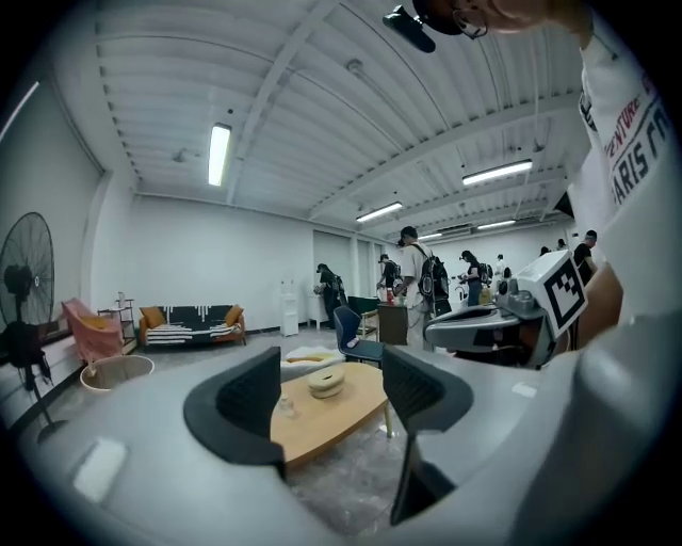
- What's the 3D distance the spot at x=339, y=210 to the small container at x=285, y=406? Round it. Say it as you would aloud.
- fourteen feet
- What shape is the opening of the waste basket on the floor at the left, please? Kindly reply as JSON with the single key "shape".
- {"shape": "round"}
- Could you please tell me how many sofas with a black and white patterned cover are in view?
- Just one.
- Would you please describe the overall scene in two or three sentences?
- This is a fisheye view of a large white room with a ribbed ceiling and strip lights, seen past the dark jaws of a gripper. A wooden table stands just ahead, with a sofa and a large fan towards the left. Several people, some wearing caps and backpacks, are standing around the right side of the room.
